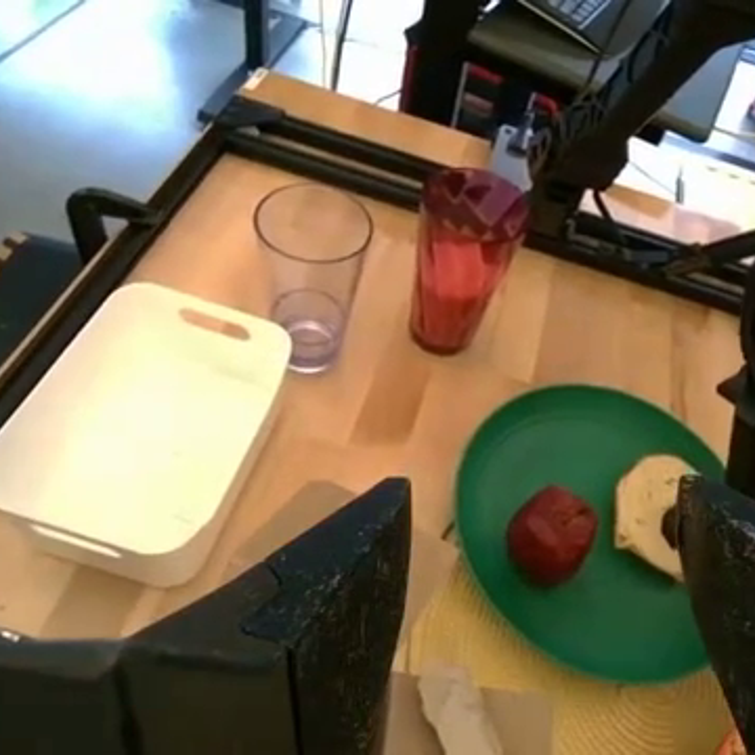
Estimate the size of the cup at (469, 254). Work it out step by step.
True size ≈ 16.6 cm
Endpoints: (461, 351), (478, 169)
Size in the image = sqrt((478 - 461)^2 + (351 - 169)^2) = 183 px
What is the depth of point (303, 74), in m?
2.29
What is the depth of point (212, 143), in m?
0.73
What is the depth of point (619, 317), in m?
0.73
